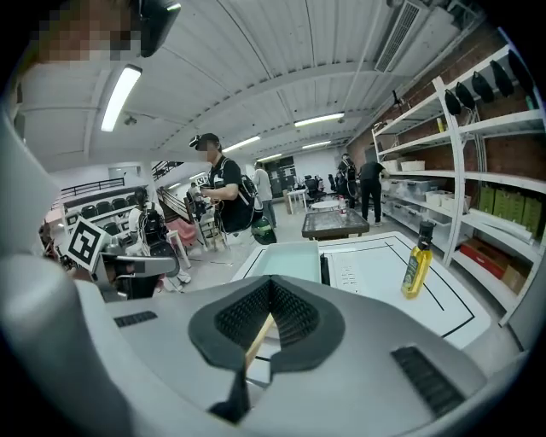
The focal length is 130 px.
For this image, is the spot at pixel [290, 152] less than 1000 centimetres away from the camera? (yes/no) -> yes
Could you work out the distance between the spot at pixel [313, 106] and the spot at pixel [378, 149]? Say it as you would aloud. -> one hundred eighty-six centimetres
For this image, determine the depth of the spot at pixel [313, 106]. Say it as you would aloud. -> two hundred fifty-six centimetres
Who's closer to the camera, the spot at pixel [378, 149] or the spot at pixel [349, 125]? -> the spot at pixel [378, 149]
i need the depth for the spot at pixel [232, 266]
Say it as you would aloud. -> two hundred four centimetres
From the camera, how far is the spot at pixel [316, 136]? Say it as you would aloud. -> four hundred fifty-seven centimetres
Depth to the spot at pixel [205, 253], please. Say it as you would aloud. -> two hundred seventy-three centimetres
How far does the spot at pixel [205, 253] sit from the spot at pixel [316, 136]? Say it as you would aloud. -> five hundred fifty-eight centimetres
